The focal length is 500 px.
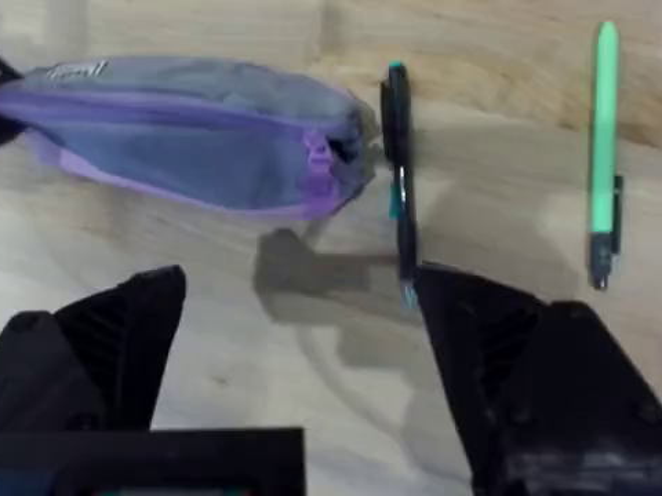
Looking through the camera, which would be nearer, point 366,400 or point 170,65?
point 170,65

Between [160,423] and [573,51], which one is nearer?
[573,51]

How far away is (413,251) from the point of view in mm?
312

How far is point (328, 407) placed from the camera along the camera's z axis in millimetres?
339

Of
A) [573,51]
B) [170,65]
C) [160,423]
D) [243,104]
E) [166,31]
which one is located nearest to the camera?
[243,104]

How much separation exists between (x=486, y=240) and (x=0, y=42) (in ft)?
1.17

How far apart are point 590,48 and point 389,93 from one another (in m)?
0.11

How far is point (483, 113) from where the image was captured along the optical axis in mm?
303

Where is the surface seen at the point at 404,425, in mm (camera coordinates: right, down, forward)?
(47, 115, 333)

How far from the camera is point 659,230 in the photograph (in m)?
0.30

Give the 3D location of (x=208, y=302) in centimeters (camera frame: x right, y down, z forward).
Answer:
(-8.4, 3.7, 34.1)

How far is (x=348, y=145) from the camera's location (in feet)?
0.86

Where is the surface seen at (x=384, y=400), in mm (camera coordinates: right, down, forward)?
(34, 99, 333)

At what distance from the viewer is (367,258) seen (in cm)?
32.3

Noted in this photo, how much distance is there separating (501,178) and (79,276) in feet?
0.96

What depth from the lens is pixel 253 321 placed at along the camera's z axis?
339mm

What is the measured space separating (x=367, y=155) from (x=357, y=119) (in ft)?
0.15

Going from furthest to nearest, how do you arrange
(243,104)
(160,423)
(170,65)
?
(160,423), (170,65), (243,104)

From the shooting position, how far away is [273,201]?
0.29 m

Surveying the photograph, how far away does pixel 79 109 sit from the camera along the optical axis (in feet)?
0.77

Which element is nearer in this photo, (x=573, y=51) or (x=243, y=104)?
(x=243, y=104)

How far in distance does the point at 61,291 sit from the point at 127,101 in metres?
0.19

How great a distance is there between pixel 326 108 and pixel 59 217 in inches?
8.68
